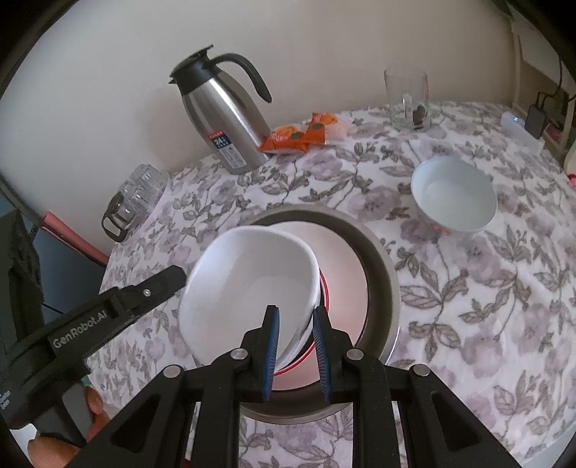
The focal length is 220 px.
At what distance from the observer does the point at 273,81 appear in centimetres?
39.7

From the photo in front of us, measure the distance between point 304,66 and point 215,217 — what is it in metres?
0.392

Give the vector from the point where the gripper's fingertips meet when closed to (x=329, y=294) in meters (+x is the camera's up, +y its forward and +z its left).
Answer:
(-0.001, 0.070, -0.033)

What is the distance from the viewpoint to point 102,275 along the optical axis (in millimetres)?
1110

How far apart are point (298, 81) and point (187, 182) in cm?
38.9

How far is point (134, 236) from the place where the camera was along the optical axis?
0.521 meters

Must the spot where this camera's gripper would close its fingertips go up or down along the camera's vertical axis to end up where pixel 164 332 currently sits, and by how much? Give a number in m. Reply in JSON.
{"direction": "down", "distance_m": 0.105}

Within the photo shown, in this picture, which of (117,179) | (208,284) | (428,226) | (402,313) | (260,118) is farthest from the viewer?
(117,179)

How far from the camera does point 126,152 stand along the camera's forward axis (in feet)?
1.755

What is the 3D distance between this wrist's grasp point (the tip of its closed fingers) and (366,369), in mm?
68

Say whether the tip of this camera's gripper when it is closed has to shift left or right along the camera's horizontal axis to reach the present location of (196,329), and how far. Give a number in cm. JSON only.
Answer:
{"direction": "left", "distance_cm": 7.4}

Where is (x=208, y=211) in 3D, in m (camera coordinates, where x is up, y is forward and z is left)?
(0.087, 0.429, 0.174)

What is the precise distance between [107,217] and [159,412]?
709 mm

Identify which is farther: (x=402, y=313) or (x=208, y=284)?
(x=402, y=313)

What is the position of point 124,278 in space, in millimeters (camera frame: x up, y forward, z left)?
(-66, 470, 454)

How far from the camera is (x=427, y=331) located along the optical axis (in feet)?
0.639

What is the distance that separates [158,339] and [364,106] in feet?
2.216

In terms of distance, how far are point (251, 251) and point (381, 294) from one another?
0.117m

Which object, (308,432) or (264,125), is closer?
(308,432)

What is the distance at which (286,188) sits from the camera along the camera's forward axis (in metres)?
0.367

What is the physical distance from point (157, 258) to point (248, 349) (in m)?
0.454

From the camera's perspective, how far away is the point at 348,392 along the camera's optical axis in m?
0.062

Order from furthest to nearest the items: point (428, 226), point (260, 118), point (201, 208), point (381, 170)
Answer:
point (201, 208) > point (260, 118) > point (381, 170) > point (428, 226)

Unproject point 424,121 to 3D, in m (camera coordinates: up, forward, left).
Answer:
(0.249, 0.307, -0.250)

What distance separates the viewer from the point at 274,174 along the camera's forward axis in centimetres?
40.1

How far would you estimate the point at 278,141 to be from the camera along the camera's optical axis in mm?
387

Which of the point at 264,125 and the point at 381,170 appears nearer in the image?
the point at 381,170
